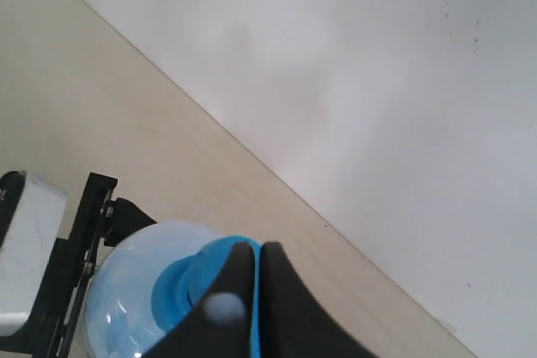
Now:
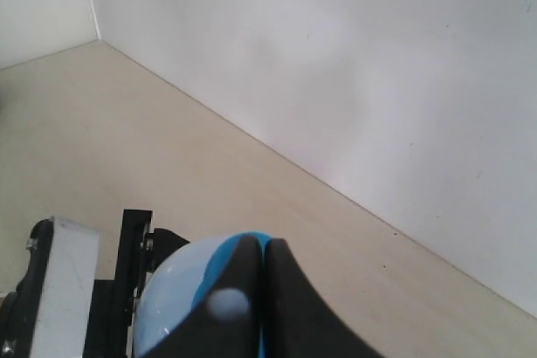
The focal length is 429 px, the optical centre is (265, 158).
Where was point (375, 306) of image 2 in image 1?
hidden
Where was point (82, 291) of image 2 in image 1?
[39, 249]
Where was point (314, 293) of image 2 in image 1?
on the gripper
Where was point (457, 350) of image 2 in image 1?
hidden
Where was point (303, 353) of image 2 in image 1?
on the gripper
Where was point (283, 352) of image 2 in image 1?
on the gripper
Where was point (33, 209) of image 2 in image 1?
out of view
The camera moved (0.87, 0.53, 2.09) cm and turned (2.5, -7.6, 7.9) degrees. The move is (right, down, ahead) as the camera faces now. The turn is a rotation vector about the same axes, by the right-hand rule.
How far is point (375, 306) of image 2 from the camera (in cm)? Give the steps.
Same point in image 1: hidden, so can't triangulate
Depth ≈ 37.4 cm
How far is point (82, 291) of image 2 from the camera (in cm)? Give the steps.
Same point in image 1: (39, 249)
Lens distortion: small
With the camera's turn undone = (39, 249) rotated by (-2.5, 7.6, -7.9) degrees = (120, 288)
Disparity in x = 120 - 82 = 38 px
Pixels from centre = 120 - 265 = -145 px
Depth = (focal length × move right - pixels from centre × move ahead) / disparity = (429 × 0.87 - (-145) × 2.09) / 38 = (373.23 - (-303.05)) / 38 = 676.28 / 38 = 17.8 cm
